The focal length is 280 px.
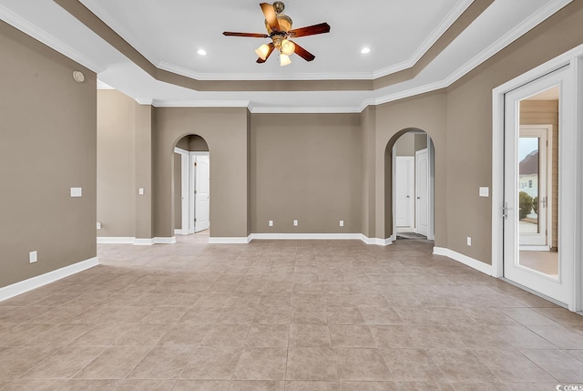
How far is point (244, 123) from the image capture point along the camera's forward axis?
238 inches

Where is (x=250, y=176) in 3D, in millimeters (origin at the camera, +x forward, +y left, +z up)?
(6453, 964, 445)

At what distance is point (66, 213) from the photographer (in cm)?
380

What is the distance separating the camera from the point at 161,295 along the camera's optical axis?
3.11m

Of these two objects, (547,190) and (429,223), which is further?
(429,223)

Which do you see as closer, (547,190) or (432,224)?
(547,190)

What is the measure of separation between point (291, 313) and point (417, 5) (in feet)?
12.3

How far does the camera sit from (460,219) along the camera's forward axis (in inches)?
180

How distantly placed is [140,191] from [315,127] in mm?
4161

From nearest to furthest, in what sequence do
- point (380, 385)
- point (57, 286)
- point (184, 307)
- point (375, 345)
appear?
point (380, 385)
point (375, 345)
point (184, 307)
point (57, 286)

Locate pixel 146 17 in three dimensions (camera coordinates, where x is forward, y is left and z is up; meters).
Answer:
(3.51, 1.84, 2.25)

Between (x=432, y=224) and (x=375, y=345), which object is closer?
(x=375, y=345)

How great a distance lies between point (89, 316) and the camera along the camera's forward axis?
259 cm

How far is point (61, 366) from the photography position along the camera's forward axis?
184 cm

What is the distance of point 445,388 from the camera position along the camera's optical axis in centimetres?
163

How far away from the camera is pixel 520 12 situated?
2930 millimetres

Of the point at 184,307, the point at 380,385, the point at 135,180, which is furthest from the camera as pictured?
the point at 135,180

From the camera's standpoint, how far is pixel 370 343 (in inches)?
83.5

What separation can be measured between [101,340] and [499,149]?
4.83 meters

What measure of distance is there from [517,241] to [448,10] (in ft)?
9.74

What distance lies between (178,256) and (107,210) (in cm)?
243

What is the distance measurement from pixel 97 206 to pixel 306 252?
475 centimetres

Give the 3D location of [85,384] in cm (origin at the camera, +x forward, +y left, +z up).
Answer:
(167, 124, -114)
